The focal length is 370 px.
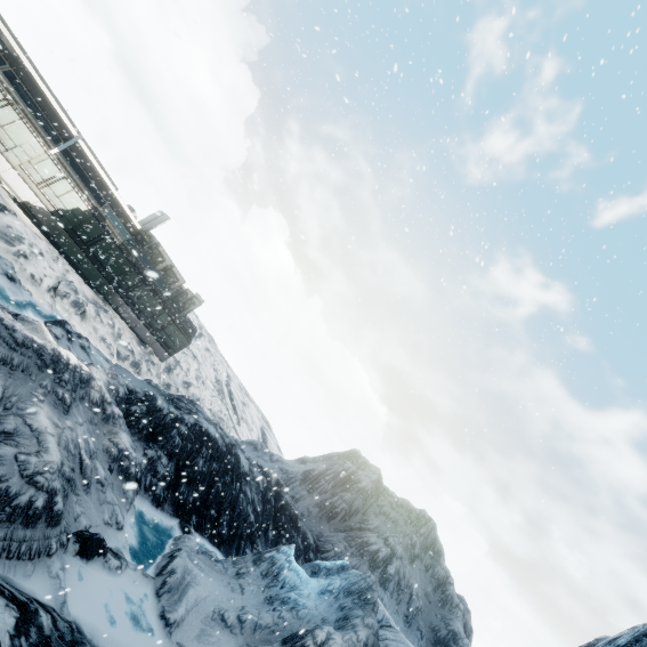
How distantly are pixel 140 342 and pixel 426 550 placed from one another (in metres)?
30.3

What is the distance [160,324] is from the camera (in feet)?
85.6

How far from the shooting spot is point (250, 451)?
36.3m

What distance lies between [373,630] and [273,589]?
3.34 meters

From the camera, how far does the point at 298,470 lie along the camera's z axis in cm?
3545

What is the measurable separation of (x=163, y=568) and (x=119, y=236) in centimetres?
1964

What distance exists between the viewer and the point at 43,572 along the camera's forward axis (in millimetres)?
6706

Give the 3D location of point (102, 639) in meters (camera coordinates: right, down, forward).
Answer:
(-4.30, 6.14, 6.95)

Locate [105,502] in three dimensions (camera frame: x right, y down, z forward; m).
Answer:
(-5.88, 4.85, 9.74)

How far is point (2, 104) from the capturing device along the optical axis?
17.6 metres

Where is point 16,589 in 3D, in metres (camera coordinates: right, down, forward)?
(-5.01, 4.35, 5.86)

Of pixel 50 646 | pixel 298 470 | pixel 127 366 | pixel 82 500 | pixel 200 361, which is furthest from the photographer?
pixel 200 361

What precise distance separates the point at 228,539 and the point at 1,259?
15347 mm

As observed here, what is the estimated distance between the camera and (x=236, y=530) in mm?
17809

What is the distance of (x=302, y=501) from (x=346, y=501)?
394cm

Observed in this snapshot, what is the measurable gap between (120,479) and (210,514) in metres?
6.49

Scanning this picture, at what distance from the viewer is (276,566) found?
1249cm

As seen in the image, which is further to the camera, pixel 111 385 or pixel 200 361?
pixel 200 361

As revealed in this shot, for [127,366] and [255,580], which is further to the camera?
[127,366]

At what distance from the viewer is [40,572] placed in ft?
21.8

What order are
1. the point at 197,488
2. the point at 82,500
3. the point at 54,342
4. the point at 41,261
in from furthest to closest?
the point at 41,261 → the point at 197,488 → the point at 54,342 → the point at 82,500

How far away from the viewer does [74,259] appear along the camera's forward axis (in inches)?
853

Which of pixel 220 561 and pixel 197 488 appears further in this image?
pixel 197 488
